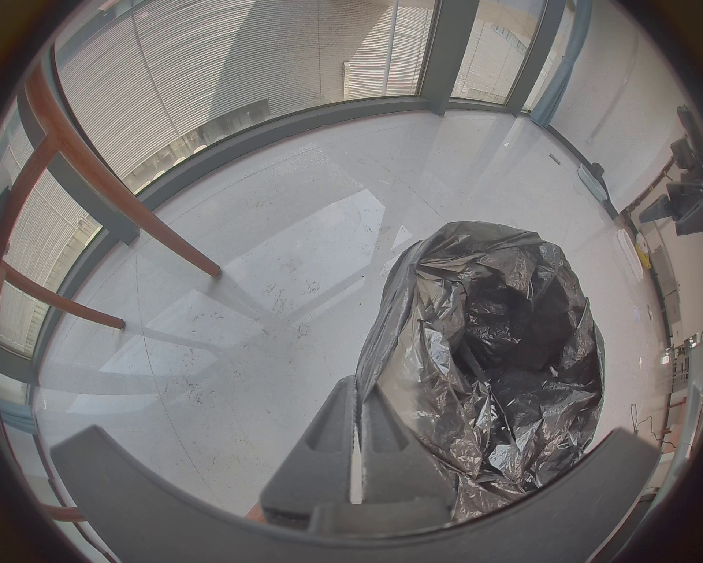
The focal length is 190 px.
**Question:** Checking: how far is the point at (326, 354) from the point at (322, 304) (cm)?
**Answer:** 9.5 cm

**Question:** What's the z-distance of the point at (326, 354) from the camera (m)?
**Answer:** 0.326 m

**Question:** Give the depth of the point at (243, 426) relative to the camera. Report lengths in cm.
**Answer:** 26.2 cm

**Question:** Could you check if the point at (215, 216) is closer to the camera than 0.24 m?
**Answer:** no

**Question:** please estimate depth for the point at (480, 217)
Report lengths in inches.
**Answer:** 19.4 in

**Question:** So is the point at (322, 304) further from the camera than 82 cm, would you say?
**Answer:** no

